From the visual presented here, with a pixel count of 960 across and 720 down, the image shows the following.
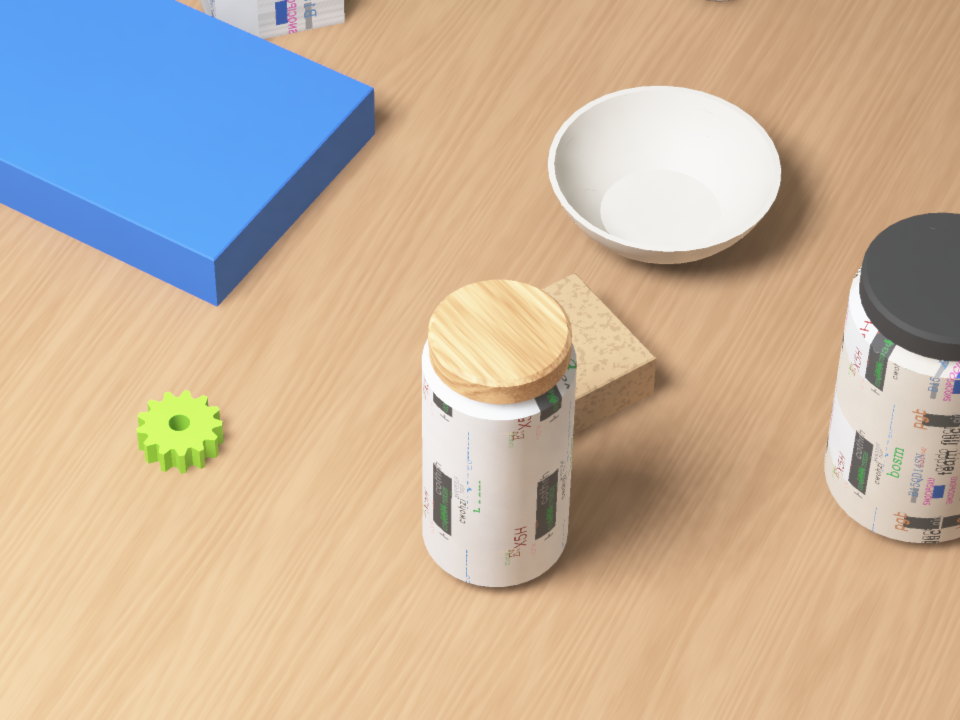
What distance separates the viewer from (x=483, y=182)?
153.8 cm

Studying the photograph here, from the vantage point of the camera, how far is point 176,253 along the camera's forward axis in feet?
4.817

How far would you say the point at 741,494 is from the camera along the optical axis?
4.622ft

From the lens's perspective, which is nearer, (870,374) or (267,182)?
(870,374)

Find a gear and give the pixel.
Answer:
(180, 432)

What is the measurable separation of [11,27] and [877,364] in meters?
0.503

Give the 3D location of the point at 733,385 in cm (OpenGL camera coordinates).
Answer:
(11.9, -1.2, -145.2)

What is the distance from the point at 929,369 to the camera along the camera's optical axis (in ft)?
4.265

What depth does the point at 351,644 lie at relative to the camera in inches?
53.17

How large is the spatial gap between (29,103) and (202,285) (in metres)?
0.137

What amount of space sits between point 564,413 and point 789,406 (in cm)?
18.2

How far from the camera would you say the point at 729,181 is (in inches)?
60.07

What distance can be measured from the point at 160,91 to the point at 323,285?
13.3cm

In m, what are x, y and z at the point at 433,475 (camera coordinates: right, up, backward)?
(-0.020, -0.050, -1.330)

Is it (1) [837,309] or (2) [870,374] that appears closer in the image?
(2) [870,374]

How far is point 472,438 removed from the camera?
1291mm

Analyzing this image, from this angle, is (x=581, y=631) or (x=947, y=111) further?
(x=947, y=111)

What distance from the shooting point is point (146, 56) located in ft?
5.073

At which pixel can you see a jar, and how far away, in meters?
(497, 432), 1.285 meters
